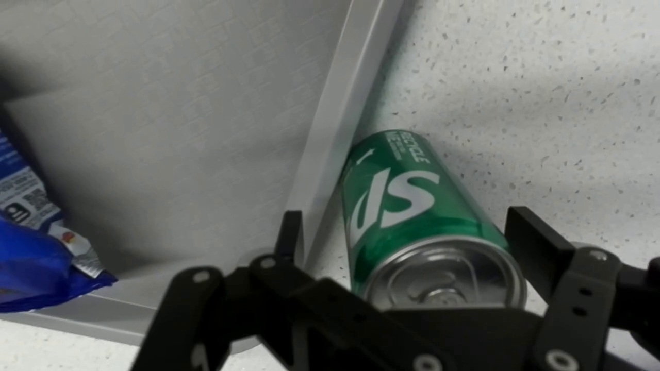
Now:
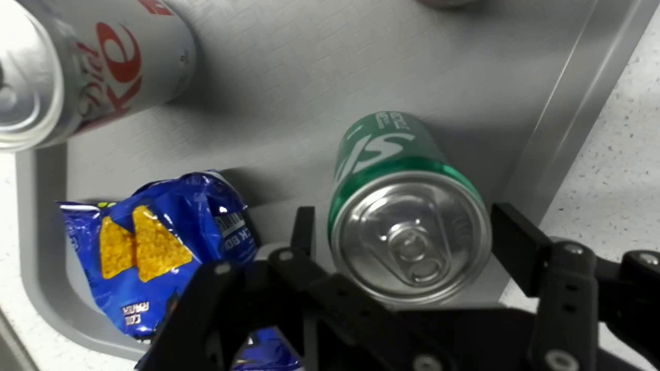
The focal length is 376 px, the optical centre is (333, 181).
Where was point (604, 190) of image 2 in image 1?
[441, 90]
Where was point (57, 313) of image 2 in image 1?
out of view
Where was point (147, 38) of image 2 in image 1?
out of view
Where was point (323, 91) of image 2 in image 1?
out of view
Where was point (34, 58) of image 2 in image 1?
out of view
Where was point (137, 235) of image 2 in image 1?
out of view
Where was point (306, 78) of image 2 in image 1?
out of view
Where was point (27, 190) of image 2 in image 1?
out of view
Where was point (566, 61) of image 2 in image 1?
out of view
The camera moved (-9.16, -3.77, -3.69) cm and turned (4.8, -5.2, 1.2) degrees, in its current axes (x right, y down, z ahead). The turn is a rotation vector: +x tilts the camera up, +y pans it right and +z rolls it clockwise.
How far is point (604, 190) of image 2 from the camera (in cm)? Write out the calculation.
In image 1: (441, 90)
Lens distortion: small
Corrected for the turn = (441, 90) rotated by (-4.8, 5.2, -1.2) degrees = (475, 118)
Shift in x = 475 − 604 = -129 px
Pixels from centre = 475 − 333 = 142 px
Depth = (focal length × move right − pixels from centre × move ahead) ÷ shift = (376 × (-9.16) − 142 × (-3.69)) ÷ (-129) = (-3444.16 − (-523.98)) ÷ (-129) = -2920.18 ÷ (-129) = 22.6 cm
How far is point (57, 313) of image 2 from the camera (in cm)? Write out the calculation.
In image 1: out of view, so can't triangulate
Depth ≈ 26.4 cm
